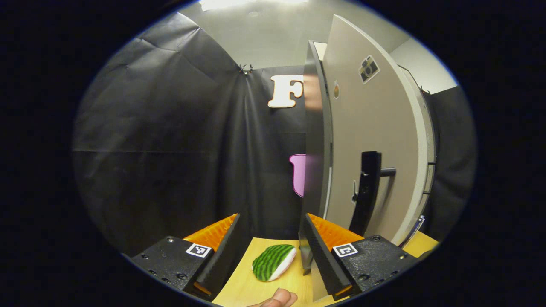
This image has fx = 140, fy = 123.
Query: How far is the spot at pixel (198, 68) from where the picture was taken, in centimetres? Answer in a sentence.
Result: The spot at pixel (198, 68) sits 40 centimetres from the camera.
Query: What's the as-the-crow-flies distance from the spot at pixel (242, 204) to the spot at pixel (170, 178), in centimetres? Answer in a sentence.
Result: The actual distance between the spot at pixel (242, 204) and the spot at pixel (170, 178) is close to 52 centimetres.
Query: What distance is there between the spot at pixel (301, 134) and the spot at pixel (198, 68), in centimetres? Answer in a sentence.
Result: A straight line from the spot at pixel (301, 134) to the spot at pixel (198, 68) would be 68 centimetres long.
